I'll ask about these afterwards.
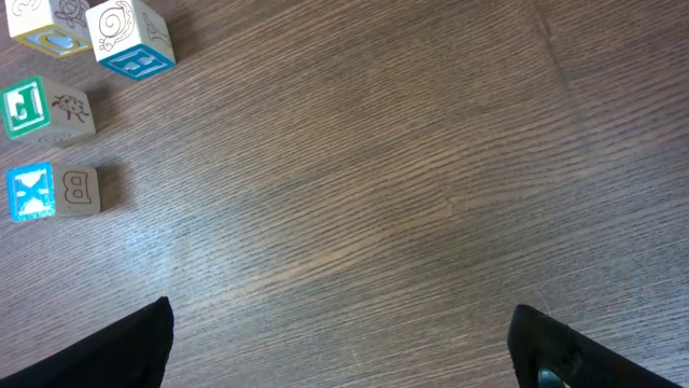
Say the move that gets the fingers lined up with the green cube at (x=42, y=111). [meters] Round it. 0.17 metres to the left; 0.03 metres up
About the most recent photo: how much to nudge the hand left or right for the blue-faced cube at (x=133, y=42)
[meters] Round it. 0.11 metres to the left
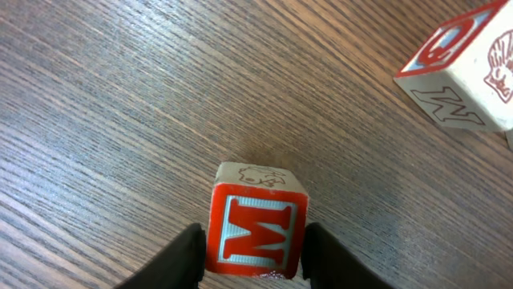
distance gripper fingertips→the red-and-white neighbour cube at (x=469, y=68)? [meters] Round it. Approx. 0.09 metres
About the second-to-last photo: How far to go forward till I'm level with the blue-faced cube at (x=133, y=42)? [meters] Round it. Approx. 0.13 metres
